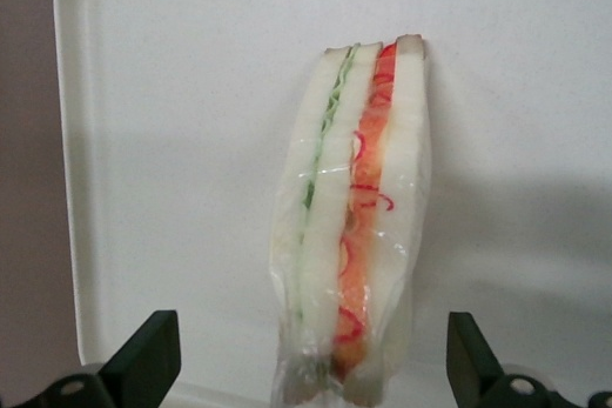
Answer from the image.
What side-to-side motion aligns the claw with the tray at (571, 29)? Report lengths in centimetres. Return JSON. Positive means right.
Answer:
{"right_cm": 10.3}
Robot, how far forward along the approach axis is the tray from your fingertips? Report lengths in centimetres. Return JSON.
Answer:
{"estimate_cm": 4.0}
For the tool to point directly at the tray, does it move up or down in the camera picture? Return JSON.
Answer:
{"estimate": "up"}
